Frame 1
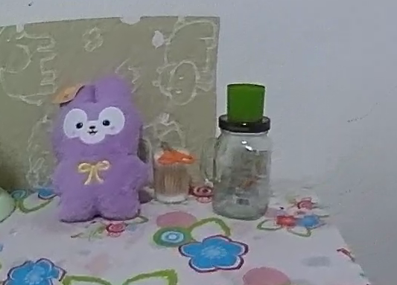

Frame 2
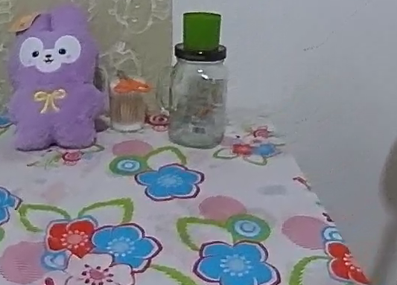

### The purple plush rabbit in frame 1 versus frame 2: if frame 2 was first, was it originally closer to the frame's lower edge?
No

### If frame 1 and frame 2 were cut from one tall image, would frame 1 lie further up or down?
Up

